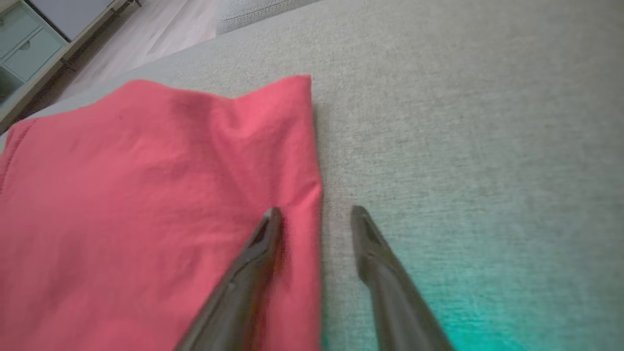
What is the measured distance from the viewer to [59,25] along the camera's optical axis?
1.482 m

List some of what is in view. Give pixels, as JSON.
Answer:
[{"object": "garment", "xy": [146, 194]}]

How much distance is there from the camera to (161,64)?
11.12 inches

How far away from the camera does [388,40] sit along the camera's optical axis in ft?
0.523

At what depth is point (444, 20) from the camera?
152 mm

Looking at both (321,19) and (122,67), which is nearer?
(321,19)

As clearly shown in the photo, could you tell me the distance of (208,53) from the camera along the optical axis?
24.9cm

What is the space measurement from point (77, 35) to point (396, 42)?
2.470 m

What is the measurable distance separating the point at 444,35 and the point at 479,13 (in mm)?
29

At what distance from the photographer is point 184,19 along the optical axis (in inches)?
62.45

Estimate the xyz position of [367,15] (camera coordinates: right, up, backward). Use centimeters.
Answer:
(4.3, 14.1, -18.5)

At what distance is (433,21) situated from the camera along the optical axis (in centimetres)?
15.6

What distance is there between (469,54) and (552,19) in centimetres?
5.3

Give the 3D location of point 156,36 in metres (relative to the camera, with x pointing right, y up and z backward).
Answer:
(-1.055, 1.071, -1.579)

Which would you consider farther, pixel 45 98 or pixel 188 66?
pixel 45 98

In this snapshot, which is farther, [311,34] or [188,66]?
[188,66]

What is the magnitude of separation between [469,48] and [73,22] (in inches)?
100.31

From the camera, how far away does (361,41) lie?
16.8 centimetres
